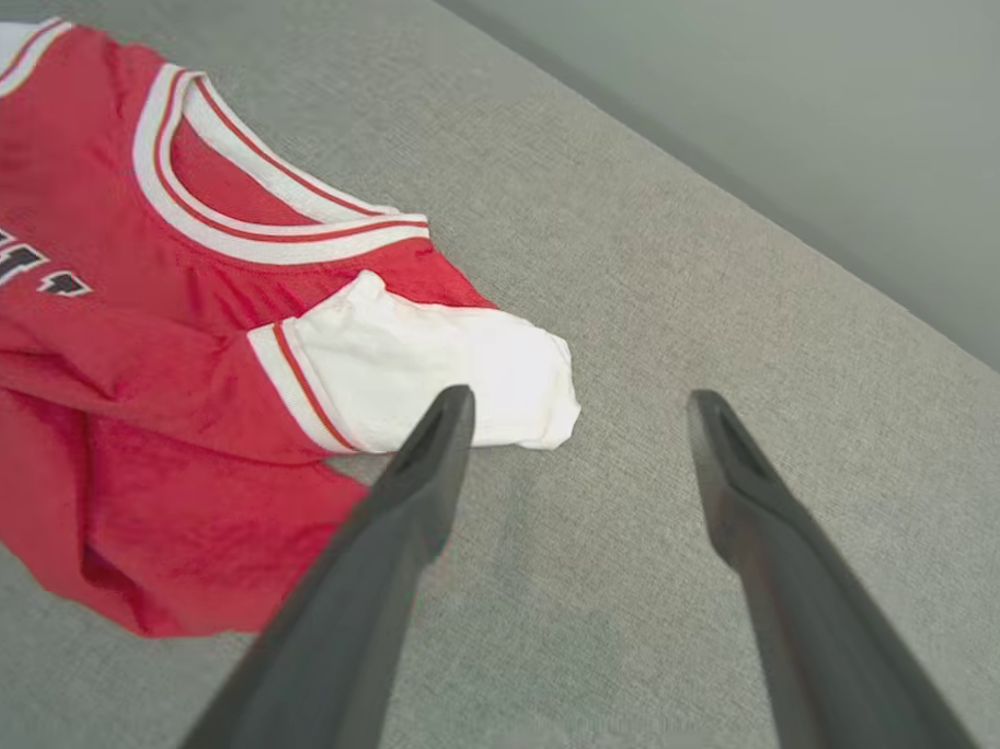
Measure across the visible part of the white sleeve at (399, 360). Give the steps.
True size ≈ 13.5 cm
Opposite edges: (260, 364), (570, 357)
Apparent size = √((570 − 260)² + (364 − 357)²) = 310 px
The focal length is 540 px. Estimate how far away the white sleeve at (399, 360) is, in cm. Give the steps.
Distance from the camera = focal length × true size ÷ apparent size = 540 × 13.5 ÷ 310 = 23.5 cm
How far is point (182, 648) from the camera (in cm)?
22.3
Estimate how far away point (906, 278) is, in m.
0.521
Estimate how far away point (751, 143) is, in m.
0.503
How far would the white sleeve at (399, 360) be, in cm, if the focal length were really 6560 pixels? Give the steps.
Distance from the camera = focal length × true size ÷ apparent size = 6560 × 13.5 ÷ 310 = 285.7 cm
